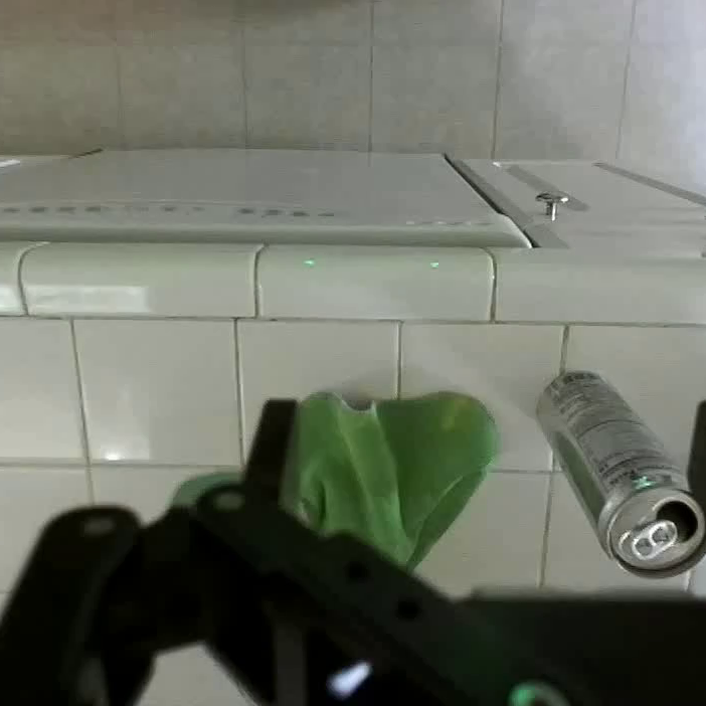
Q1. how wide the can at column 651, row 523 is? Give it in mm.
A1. approx. 51 mm

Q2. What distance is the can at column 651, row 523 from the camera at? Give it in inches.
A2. approx. 14.2 in

